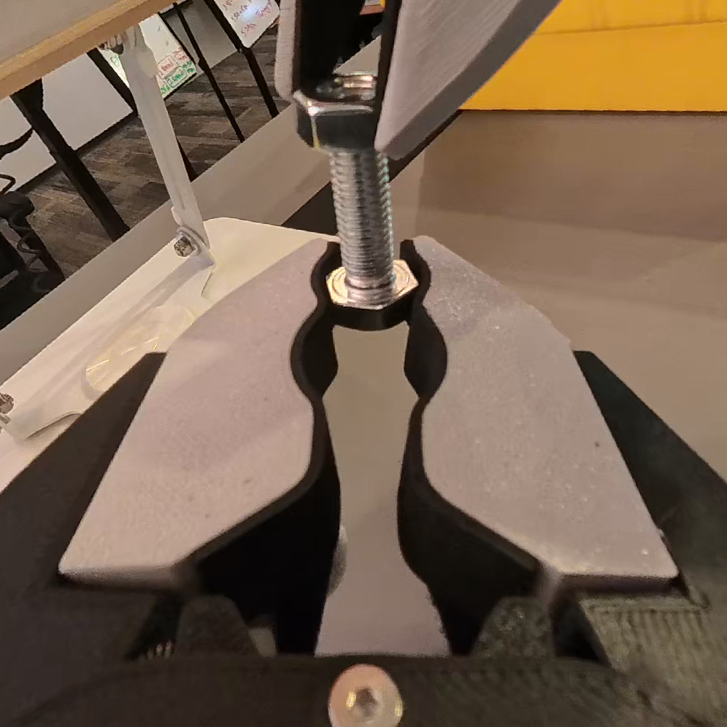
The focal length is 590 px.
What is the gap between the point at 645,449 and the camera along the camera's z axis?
78 millimetres

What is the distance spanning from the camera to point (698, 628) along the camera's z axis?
0.06 meters

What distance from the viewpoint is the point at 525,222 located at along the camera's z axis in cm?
29.5

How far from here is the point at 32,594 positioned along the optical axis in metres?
0.07

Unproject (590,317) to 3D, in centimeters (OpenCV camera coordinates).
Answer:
(9.4, -2.1, 24.1)

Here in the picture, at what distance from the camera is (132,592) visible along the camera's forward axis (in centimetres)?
6.5

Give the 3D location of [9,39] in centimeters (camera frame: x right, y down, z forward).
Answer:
(-11.7, -10.8, 18.4)

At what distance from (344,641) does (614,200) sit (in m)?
0.23

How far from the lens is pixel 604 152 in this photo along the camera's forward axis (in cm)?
31.3

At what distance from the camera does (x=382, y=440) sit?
0.771ft

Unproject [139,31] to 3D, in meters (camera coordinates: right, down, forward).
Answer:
(-0.093, -0.139, 0.230)

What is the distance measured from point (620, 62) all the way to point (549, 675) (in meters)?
0.34

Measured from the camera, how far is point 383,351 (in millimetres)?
268

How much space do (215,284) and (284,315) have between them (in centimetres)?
25.6

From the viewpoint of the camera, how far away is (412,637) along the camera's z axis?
185mm
